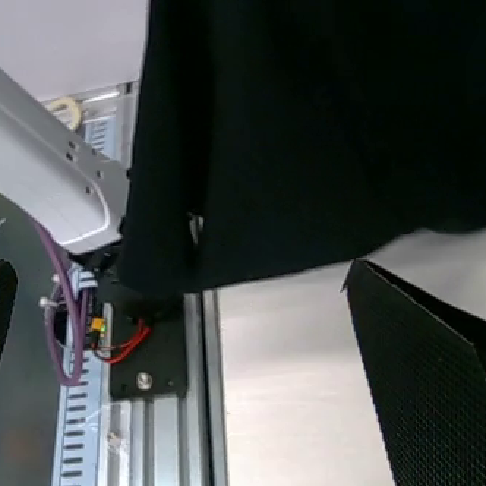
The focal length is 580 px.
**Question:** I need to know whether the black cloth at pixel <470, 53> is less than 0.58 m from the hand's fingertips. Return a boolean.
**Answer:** true

